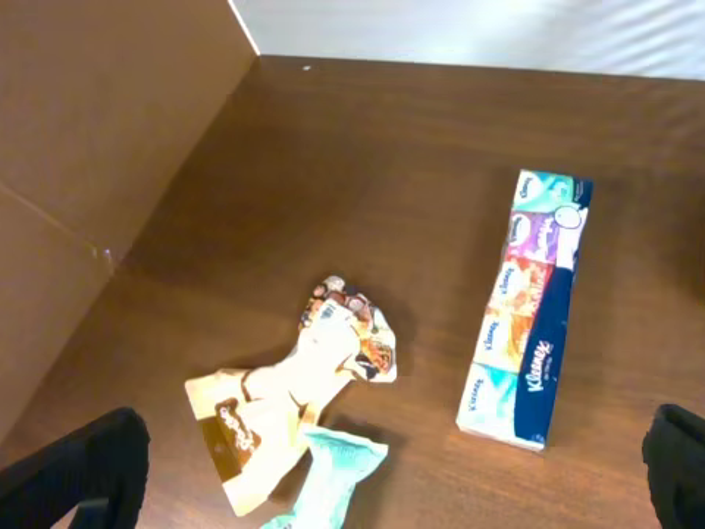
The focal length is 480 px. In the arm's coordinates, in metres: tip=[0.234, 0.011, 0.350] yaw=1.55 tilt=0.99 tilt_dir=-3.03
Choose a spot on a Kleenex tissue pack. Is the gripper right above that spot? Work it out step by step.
Kleenex tissue pack: at (533, 307)
Where the gripper would land: (496, 514)
Gap right in the picture: about 0.048 m
Gap up in the picture: about 0.162 m
Picture right, in the arm's axes = (cos(yaw), sin(yaw)) = (cos(1.55), sin(1.55)) = (0.021, 1.000)
Picture up, in the arm's axes = (-sin(yaw), cos(yaw)) = (-1.000, 0.021)
Move = gap right * picture right + gap up * picture up = 0.048 * (0.021, 1.000) + 0.162 * (-1.000, 0.021) = (-0.161, 0.051) m
Goal = tip + move = (0.234, 0.011) + (-0.161, 0.051) = (0.073, 0.062) m
Distance to move = sqrt((-0.161)^2 + 0.051^2) = 0.169 m
Lined up (within 0.02 m)? 0.169 >= 0.02, so no
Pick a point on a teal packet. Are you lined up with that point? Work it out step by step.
Teal packet: at (335, 478)
Where the gripper would land: (496, 514)
Gap right in the picture: about -0.139 m
Gap up in the picture: about 0.027 m
Picture right, in the arm's axes = (cos(yaw), sin(yaw)) = (cos(1.55), sin(1.55)) = (0.021, 1.000)
Picture up, in the arm's axes = (-sin(yaw), cos(yaw)) = (-1.000, 0.021)
Move = gap right * picture right + gap up * picture up = -0.139 * (0.021, 1.000) + 0.027 * (-1.000, 0.021) = (-0.030, -0.138) m
Goal = tip + move = (0.234, 0.011) + (-0.030, -0.138) = (0.204, -0.127) m
Distance to move = sqrt((-0.030)^2 + (-0.138)^2) = 0.141 m
Lined up (within 0.02 m)? 0.141 >= 0.02, so no
